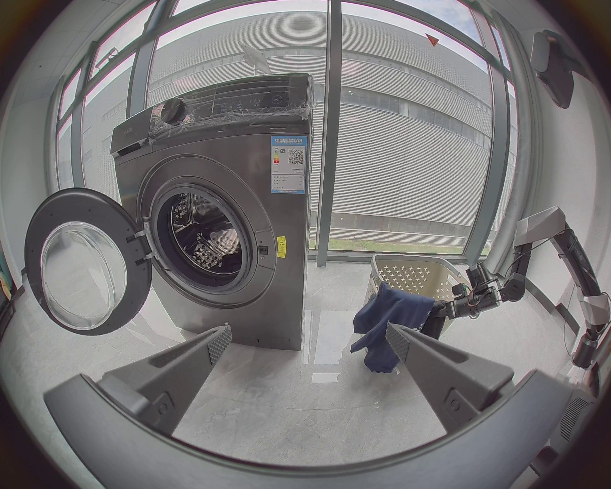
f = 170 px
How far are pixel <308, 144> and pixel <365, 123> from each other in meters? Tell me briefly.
Just about 0.908 m.
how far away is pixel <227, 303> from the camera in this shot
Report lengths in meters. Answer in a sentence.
I'd say 0.482 m.
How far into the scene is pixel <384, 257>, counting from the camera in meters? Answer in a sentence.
Pixel <384, 257> sits about 0.621 m away.
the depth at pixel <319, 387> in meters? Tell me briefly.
Around 0.464 m.
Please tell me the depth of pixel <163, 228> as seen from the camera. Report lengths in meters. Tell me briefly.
About 0.406 m.
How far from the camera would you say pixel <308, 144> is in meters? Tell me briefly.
Estimated at 0.277 m.
